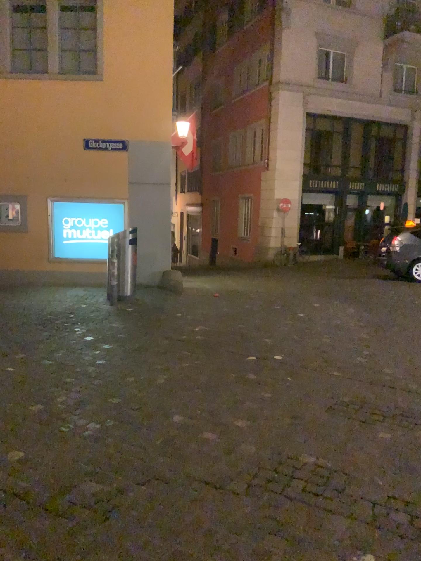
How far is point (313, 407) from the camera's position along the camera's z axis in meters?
3.59

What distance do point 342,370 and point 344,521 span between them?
2.25 metres

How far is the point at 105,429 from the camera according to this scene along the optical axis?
3.21 m

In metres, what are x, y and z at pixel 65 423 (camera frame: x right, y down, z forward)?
(-1.02, 1.05, 3.29)

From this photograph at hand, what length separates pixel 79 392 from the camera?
3.85m

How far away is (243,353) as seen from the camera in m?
4.97

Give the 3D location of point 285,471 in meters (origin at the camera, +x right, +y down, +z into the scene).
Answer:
(0.44, 1.14, 2.71)

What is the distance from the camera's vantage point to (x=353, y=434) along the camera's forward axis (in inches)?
124

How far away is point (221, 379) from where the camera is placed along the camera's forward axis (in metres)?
4.21

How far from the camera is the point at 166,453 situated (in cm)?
290

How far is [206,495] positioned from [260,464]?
44cm

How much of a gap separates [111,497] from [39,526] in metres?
0.38

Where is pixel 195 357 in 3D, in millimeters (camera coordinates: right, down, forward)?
(-150, 860, 4836)

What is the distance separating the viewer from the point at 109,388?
396 centimetres

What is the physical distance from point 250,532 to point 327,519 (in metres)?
0.40

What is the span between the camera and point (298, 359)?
4.75m
